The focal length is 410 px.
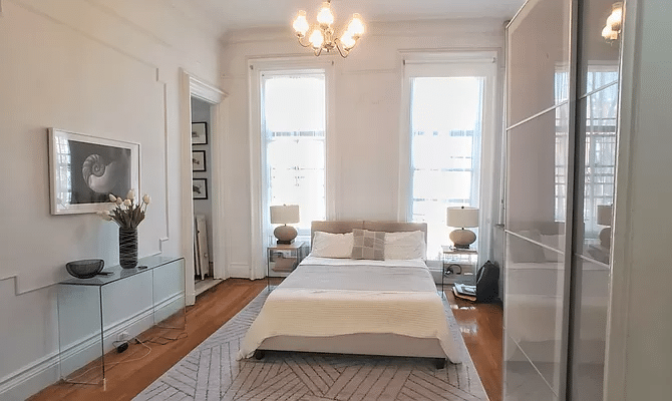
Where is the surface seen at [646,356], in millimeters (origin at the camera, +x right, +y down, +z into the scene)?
(622, 313, 819)

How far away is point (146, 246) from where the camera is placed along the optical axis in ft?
12.7

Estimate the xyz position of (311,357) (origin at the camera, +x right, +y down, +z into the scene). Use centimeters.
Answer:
(-19, 122, 317)

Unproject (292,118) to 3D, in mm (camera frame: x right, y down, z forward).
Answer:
(-589, -1103, 5512)

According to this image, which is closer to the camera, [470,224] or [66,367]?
[66,367]

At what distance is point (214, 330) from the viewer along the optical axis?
3.78m

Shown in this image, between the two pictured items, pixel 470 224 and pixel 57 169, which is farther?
pixel 470 224

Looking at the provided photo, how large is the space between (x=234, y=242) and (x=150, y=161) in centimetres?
198

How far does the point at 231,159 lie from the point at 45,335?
3.22m

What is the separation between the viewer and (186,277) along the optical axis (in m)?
4.56

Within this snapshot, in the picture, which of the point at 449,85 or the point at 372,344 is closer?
the point at 372,344

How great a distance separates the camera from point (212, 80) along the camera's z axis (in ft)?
17.0

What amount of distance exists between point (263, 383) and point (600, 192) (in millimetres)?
2395

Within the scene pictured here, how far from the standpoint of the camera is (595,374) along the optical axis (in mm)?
1155

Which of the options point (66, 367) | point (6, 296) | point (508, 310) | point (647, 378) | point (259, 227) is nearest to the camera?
point (647, 378)

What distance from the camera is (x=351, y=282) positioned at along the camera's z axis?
3588 mm

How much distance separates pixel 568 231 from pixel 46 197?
3.03m

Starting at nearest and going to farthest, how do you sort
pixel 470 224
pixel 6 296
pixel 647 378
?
pixel 647 378 → pixel 6 296 → pixel 470 224

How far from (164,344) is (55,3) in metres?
2.70

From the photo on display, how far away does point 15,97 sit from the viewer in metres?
2.49

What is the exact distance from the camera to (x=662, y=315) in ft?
2.64

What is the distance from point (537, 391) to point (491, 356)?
1.75 m

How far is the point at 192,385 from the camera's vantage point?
2727 mm
